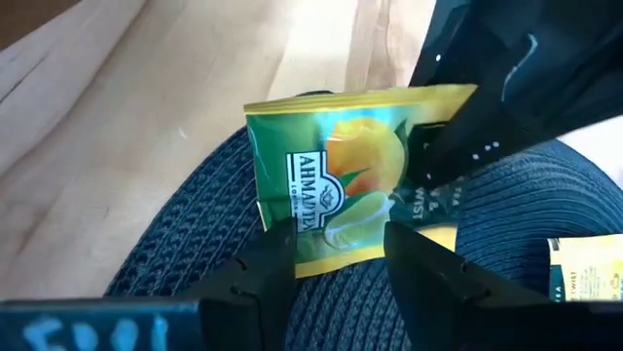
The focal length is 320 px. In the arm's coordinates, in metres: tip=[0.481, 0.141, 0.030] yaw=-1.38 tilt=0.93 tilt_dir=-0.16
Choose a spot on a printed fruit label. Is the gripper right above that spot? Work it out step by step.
Printed fruit label: at (337, 175)
Spot straight below the gripper: (343, 233)
Offset right in the image ~ -0.011 m
Offset up in the image ~ 0.013 m
Image right, in the arm's axes = (cos(yaw), sin(yaw)) = (cos(-1.38), sin(-1.38)) = (0.190, -0.982)
Image up, in the arm's axes = (-sin(yaw), cos(yaw)) = (0.982, 0.190)
Move = offset right * image right + offset up * image up = -0.011 * (0.190, -0.982) + 0.013 * (0.982, 0.190) = (0.011, 0.013) m
Target = tip + move = (0.481, 0.141) + (0.011, 0.013) = (0.492, 0.154) m
Distance to move = sqrt(0.011**2 + 0.013**2) = 0.017 m
Lined up (within 0.02 m)? 0.017 < 0.02, so yes
